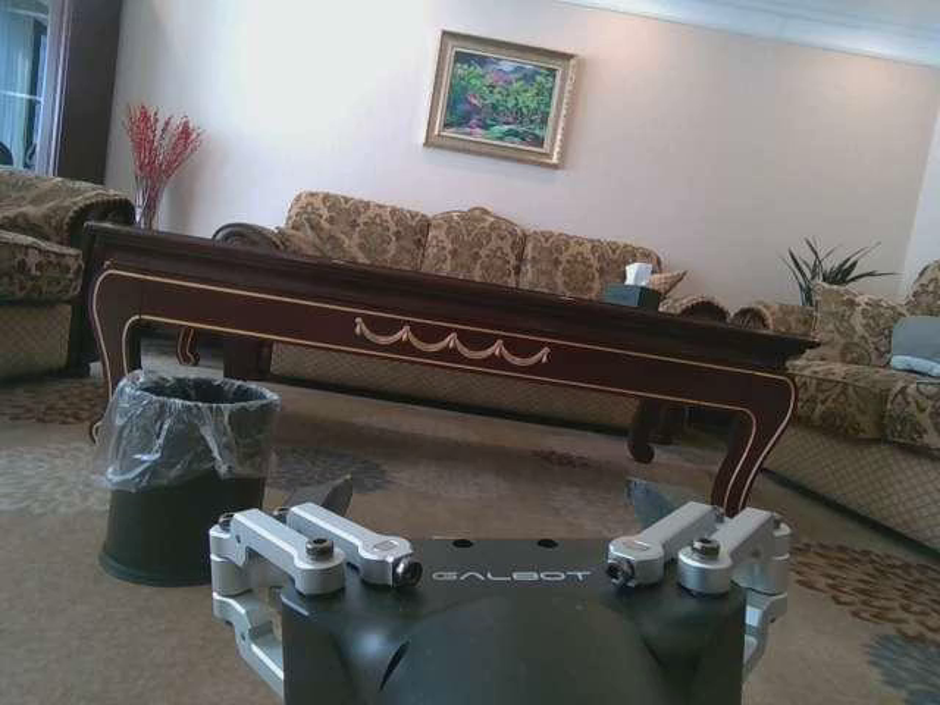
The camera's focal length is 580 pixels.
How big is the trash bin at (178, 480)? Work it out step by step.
Physical size: about 33.0 cm
Endpoints: (162, 585), (195, 377)
Apparent size = sqrt((195 - 162)^2 + (585 - 377)^2) = 211 px
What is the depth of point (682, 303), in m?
2.492
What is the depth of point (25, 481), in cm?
106.0
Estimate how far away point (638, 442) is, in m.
2.085
